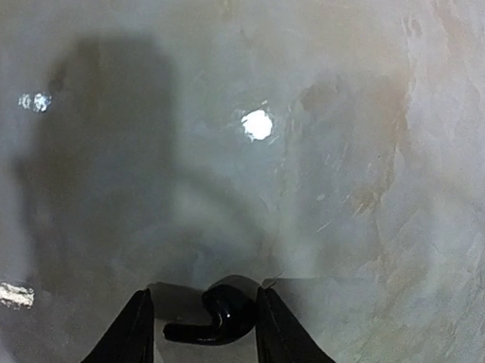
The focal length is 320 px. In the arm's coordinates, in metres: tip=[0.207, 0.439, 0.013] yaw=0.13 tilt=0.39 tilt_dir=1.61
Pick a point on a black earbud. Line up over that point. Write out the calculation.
Black earbud: pixel (231, 310)
Going straight down, the gripper lands at: (204, 304)
Gap right in the picture ≈ 0.009 m
Gap up in the picture ≈ 0.001 m
Picture right, in the arm's axes = (cos(yaw), sin(yaw)) = (cos(0.13), sin(0.13)) = (0.992, 0.130)
Picture up, in the arm's axes = (-sin(yaw), cos(yaw)) = (-0.130, 0.992)
Move = gap right × picture right + gap up × picture up = 0.009 × (0.992, 0.130) + 0.001 × (-0.130, 0.992) = (0.009, 0.002) m
New position = tip + move = (0.207, 0.439) + (0.009, 0.002) = (0.216, 0.441) m
Distance to move = √(0.009² + 0.002²) = 0.009 m
Lined up before the move (within 0.02 m)? 0.009 < 0.02, so yes
